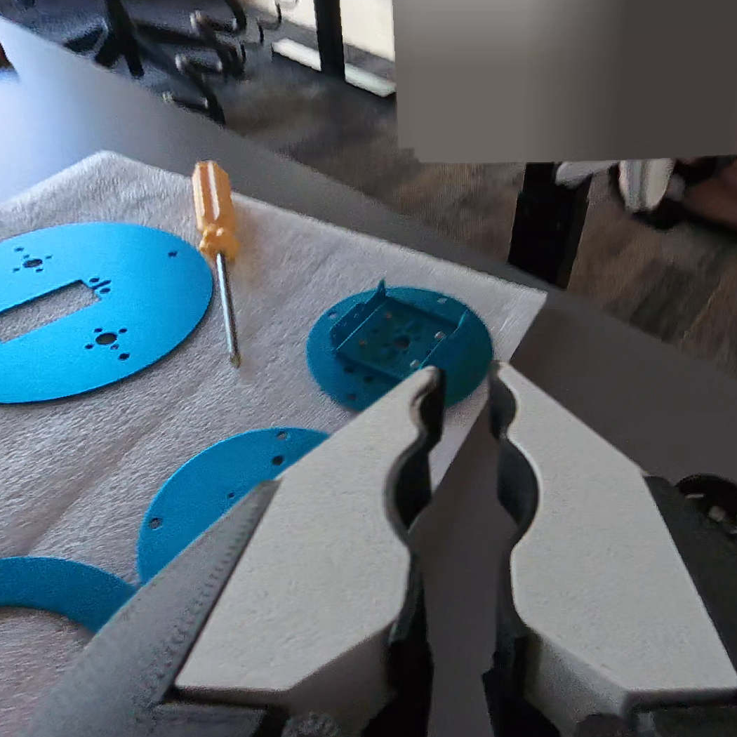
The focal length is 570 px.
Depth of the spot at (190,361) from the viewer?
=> 10.0 inches
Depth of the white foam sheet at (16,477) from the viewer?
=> 8.6 inches
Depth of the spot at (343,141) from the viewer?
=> 75.8 inches
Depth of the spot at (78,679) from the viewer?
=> 2.7 inches
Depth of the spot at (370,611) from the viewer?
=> 2.8 inches
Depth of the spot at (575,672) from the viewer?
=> 2.3 inches
